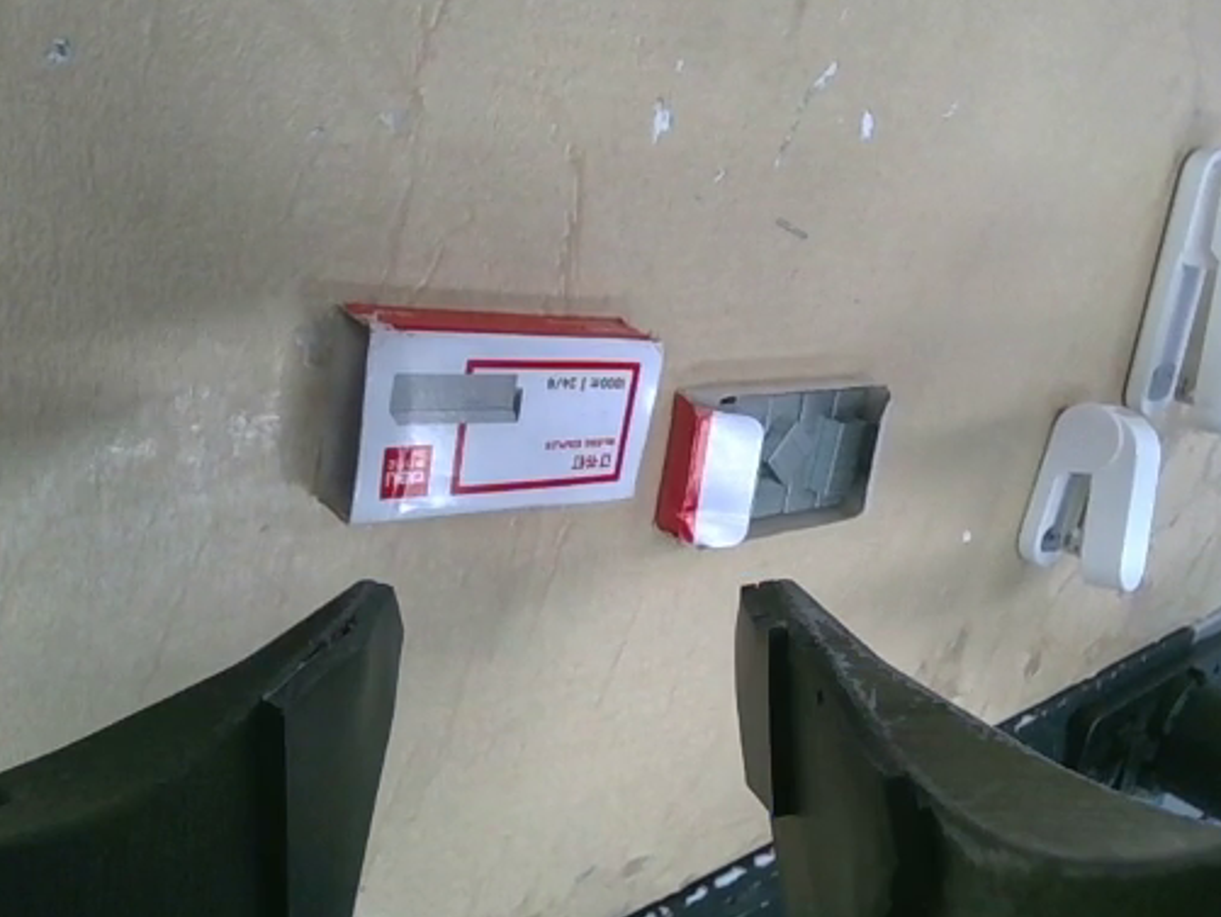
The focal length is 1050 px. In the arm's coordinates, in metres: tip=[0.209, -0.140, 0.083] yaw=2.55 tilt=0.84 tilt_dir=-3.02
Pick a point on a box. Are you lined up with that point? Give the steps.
Box: at (502, 402)
Spot straight below the gripper: (384, 482)
Gap right in the picture ≈ 0.026 m
Gap up in the picture ≈ 0.010 m
Picture right, in the arm's axes = (cos(yaw), sin(yaw)) = (cos(2.55), sin(2.55)) = (-0.830, 0.558)
Picture up, in the arm's axes = (-sin(yaw), cos(yaw)) = (-0.558, -0.830)
Move = gap right × picture right + gap up × picture up = 0.026 × (-0.830, 0.558) + 0.010 × (-0.558, -0.830) = (-0.027, 0.006) m
Target = tip + move = (0.209, -0.140) + (-0.027, 0.006) = (0.182, -0.134) m
Length of the move = √((-0.027)² + 0.006²) = 0.028 m
Lined up (within 0.02 m)? 0.028 ≥ 0.02, so no
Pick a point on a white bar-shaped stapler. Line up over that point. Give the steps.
White bar-shaped stapler: at (1103, 458)
Spot straight below the gripper: (384, 482)
Gap right in the picture ≈ 0.277 m
Gap up in the picture ≈ -0.059 m (measured in the arm's xy plane; from this camera angle, the point appears above the landing spot)
Picture right, in the arm's axes = (cos(yaw), sin(yaw)) = (cos(2.55), sin(2.55)) = (-0.830, 0.558)
Picture up, in the arm's axes = (-sin(yaw), cos(yaw)) = (-0.558, -0.830)
Move = gap right × picture right + gap up × picture up = 0.277 × (-0.830, 0.558) + (-0.059) × (-0.558, -0.830) = (-0.197, 0.204) m
Target = tip + move = (0.209, -0.140) + (-0.197, 0.204) = (0.012, 0.064) m
Length of the move = √((-0.197)² + 0.204²) = 0.284 m
Lined up before the move (within 0.02 m)? 0.284 ≥ 0.02, so no
